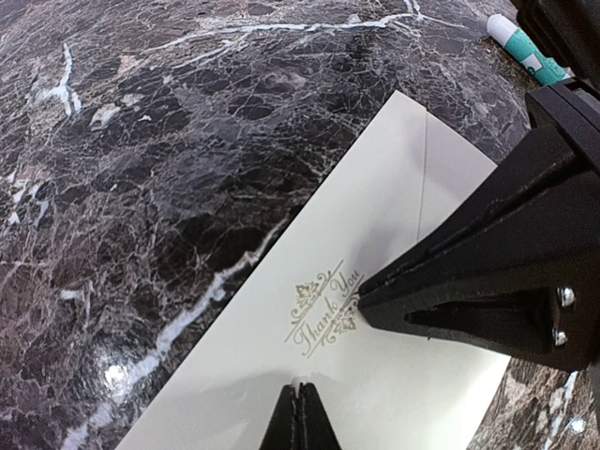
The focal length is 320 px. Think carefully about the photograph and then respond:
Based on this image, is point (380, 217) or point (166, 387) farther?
point (380, 217)

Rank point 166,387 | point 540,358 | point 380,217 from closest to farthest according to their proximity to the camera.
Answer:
point 540,358 → point 166,387 → point 380,217

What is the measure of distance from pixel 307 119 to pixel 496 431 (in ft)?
0.526

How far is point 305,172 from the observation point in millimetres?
127

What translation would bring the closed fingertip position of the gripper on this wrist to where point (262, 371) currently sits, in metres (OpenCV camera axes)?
(-0.012, -0.006, 0.006)

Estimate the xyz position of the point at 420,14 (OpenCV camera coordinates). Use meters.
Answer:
(0.094, -0.155, 0.188)

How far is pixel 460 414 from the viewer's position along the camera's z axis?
9.9 cm

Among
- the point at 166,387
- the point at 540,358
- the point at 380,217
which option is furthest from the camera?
the point at 380,217

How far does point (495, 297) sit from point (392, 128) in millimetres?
88

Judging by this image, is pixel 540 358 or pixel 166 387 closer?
pixel 540 358

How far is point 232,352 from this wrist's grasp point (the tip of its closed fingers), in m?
0.026

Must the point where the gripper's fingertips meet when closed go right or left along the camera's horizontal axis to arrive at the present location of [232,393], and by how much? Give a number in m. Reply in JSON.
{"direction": "left", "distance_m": 0.022}

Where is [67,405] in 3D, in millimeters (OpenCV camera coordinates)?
(-81, 65, 84)

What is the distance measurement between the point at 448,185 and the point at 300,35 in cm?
11.3

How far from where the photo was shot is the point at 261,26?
0.158m

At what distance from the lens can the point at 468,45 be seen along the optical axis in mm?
183

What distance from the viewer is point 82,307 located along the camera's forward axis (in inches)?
3.86

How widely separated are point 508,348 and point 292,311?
73 millimetres

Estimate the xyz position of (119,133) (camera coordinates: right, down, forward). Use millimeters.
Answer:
(-76, -41, 124)

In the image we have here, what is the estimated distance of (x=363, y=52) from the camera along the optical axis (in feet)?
0.523

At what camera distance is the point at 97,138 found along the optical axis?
4.82 inches

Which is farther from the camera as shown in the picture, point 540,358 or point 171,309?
point 171,309

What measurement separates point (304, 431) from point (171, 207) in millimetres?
89

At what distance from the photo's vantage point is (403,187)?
0.129m

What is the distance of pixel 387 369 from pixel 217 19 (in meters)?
0.196

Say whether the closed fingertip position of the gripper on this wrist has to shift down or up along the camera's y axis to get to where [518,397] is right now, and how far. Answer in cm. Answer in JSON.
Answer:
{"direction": "down", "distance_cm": 2.1}

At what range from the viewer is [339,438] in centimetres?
9.3
